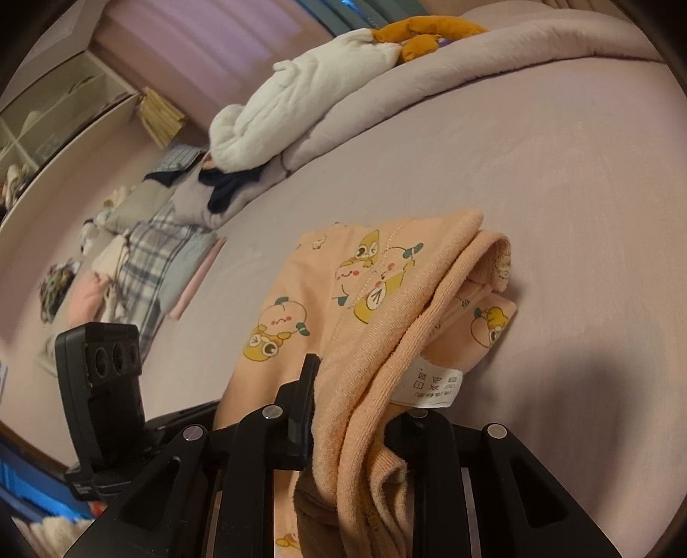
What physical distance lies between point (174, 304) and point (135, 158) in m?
1.164

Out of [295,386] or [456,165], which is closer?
[295,386]

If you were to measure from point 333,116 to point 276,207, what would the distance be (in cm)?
22.1

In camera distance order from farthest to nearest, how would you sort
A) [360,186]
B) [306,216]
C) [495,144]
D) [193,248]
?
[193,248], [306,216], [360,186], [495,144]

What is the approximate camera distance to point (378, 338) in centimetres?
7.4

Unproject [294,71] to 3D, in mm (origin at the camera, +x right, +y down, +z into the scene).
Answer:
(-97, -454, 389)

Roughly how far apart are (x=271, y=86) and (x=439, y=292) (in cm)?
57.2

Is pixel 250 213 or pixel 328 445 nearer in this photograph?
pixel 328 445

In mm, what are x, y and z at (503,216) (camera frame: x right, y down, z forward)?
(102, -50, 140)

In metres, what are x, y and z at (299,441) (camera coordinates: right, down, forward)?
(-0.013, 0.044, 0.069)

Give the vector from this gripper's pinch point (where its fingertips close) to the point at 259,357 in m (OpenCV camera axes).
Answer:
(-0.055, 0.004, 0.034)

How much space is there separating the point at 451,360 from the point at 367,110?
466 mm

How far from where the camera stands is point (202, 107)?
974 mm

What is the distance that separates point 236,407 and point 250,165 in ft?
1.852

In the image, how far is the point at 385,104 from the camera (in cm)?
37.4

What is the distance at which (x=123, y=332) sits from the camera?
130 mm

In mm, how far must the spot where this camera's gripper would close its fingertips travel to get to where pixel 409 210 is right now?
139

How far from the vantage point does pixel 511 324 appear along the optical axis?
105 millimetres

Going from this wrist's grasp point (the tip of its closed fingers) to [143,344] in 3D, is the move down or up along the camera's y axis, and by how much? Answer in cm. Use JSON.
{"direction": "down", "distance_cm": 11.3}

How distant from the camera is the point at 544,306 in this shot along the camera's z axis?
0.317 feet

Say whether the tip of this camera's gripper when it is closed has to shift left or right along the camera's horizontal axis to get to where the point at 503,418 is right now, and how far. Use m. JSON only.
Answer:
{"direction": "right", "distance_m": 0.066}

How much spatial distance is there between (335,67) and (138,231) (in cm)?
84.3

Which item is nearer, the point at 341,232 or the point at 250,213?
the point at 341,232

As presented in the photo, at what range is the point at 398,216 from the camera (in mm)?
207

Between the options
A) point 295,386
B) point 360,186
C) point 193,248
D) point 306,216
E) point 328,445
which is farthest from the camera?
point 193,248

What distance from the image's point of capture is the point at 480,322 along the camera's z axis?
0.108 m

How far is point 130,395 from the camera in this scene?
11.9cm
